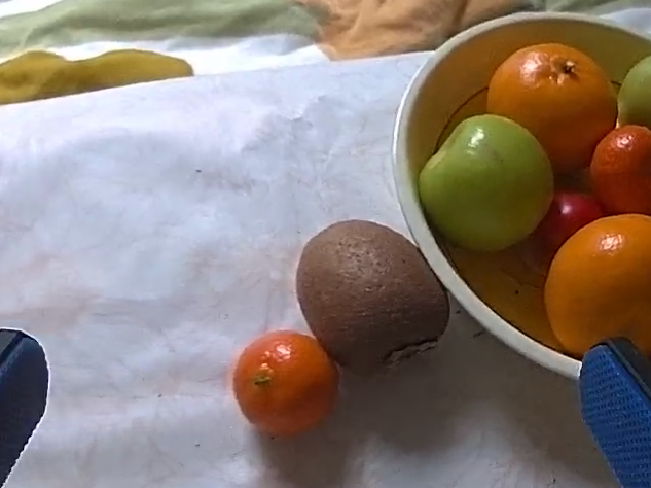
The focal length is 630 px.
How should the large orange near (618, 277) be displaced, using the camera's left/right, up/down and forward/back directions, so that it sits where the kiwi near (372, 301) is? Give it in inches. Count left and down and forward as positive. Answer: 3.4, 0.3, 0.5
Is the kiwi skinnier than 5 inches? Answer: yes
